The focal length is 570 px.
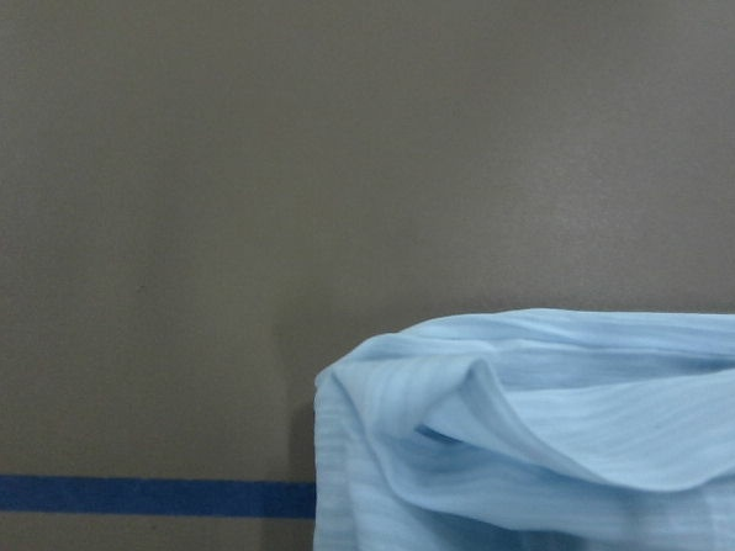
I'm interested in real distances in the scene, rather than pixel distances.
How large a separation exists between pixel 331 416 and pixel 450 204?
0.090 metres

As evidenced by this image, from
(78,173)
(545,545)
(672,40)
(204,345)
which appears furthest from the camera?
(672,40)

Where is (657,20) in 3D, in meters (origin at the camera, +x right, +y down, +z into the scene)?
(0.128, -0.113, 0.252)

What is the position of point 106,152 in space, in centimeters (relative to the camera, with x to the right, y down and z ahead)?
(-9.8, -4.6, 21.6)

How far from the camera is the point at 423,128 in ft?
0.739

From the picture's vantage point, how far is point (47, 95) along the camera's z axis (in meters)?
0.225

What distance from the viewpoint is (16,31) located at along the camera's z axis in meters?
0.236

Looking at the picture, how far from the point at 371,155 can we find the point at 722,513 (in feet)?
0.532

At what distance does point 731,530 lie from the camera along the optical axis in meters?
0.161

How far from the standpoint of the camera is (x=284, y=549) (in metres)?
0.166

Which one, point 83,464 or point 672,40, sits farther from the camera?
point 672,40

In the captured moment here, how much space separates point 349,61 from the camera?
0.775 feet

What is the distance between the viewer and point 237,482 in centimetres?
17.3

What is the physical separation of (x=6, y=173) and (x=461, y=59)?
0.181 meters

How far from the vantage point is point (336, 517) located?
0.532 ft

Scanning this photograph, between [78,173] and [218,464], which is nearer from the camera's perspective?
[218,464]

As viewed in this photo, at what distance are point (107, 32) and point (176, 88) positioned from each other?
0.042 meters

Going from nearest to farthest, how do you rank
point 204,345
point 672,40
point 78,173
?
point 204,345, point 78,173, point 672,40

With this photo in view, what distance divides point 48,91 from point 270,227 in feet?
0.352

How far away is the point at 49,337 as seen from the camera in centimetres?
18.8

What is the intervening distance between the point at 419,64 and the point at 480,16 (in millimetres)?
39

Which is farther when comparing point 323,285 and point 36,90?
point 36,90

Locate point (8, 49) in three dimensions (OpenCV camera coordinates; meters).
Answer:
(-0.145, -0.091, 0.233)
